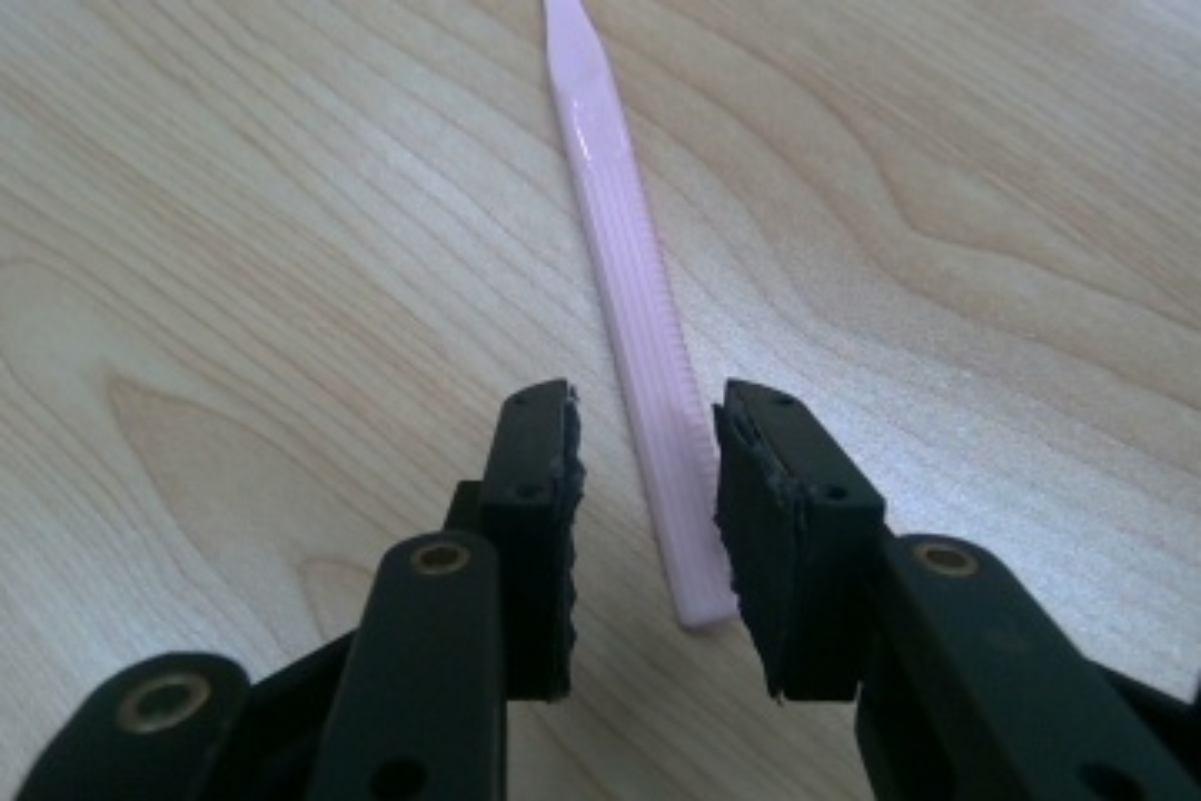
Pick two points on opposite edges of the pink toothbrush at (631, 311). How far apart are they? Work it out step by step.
Physical size ≈ 1.2 cm
Edges: (609, 317), (671, 302)
Size in pixels = √((671 - 609)² + (317 - 302)²) = 64 px
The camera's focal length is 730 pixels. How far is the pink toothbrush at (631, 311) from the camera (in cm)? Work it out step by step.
Distance = focal length × physical size / size in pixels = 730 × 1.2 / 64 = 13.7 cm
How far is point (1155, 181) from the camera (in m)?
0.133
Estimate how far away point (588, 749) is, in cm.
12.1
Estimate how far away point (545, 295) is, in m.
0.141
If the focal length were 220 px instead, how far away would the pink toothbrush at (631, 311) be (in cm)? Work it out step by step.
Distance = focal length × physical size / size in pixels = 220 × 1.2 / 64 = 4.1 cm
